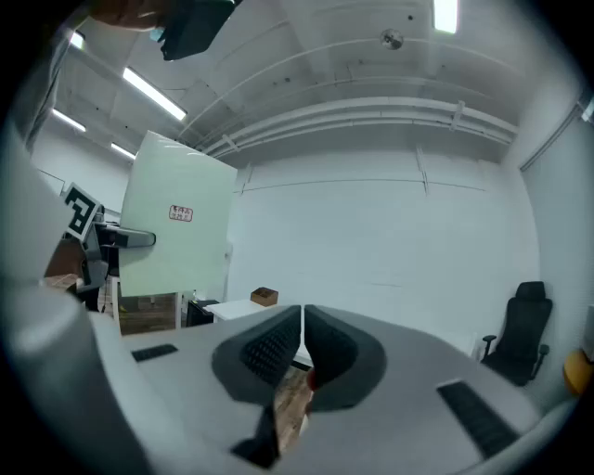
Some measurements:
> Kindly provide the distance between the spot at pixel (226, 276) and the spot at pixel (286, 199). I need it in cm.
135 cm
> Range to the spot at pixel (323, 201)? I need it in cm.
153 cm
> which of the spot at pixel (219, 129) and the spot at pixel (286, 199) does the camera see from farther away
the spot at pixel (219, 129)
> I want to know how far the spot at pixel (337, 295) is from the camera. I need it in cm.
124 cm
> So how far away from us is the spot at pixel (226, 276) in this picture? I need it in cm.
182 cm
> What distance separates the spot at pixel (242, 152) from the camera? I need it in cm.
250 cm
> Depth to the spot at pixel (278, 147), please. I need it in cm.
209 cm
